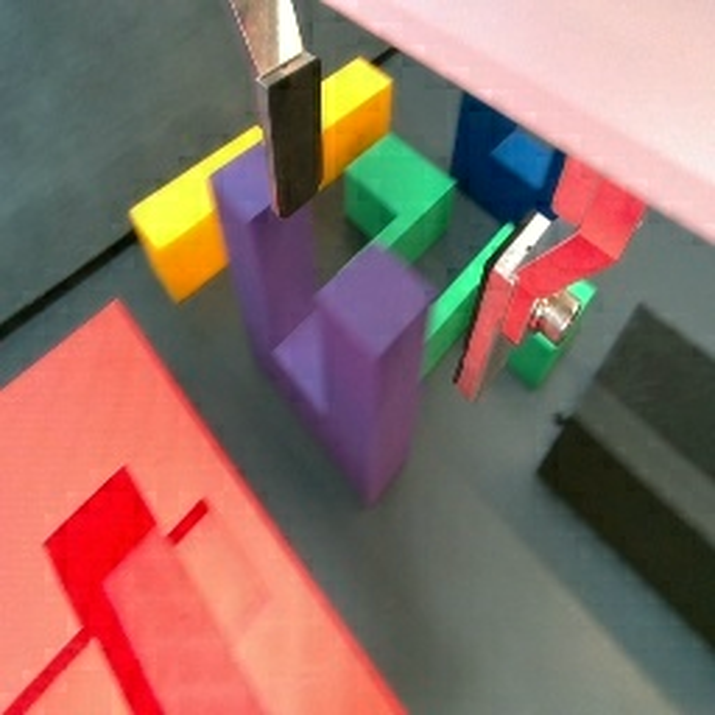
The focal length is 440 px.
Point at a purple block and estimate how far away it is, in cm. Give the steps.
Position in the image: (275, 275)
Opposite edges: (231, 261), (311, 245)
Apparent size = √((311 − 231)² + (261 − 245)²) = 82 px
Actual size ≈ 3.7 cm
Distance from the camera = focal length × actual size ÷ apparent size = 440 × 3.7 ÷ 82 = 19.9 cm
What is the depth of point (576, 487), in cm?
21.0
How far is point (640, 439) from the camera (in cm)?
23.2
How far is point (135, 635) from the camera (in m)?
0.190
